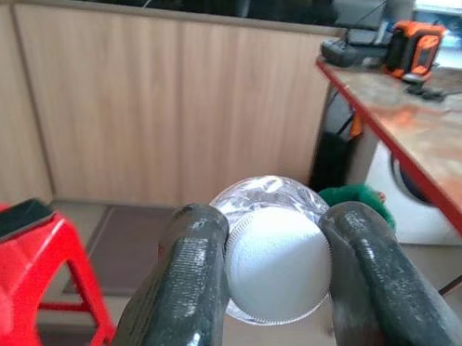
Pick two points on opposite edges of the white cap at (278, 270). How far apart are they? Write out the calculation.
True span ≈ 2.8 cm
Endpoints: (278, 207), (278, 323)
Apparent span = 323 - 207 = 116 px
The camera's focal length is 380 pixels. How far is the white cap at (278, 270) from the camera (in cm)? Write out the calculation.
Distance = focal length * true span / apparent span = 380 * 2.8 / 116 = 9.2 cm
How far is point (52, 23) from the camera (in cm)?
106.7
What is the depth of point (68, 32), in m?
1.079
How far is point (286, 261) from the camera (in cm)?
9.0
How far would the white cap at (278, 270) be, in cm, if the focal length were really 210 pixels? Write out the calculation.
Distance = focal length * true span / apparent span = 210 * 2.8 / 116 = 5.1 cm
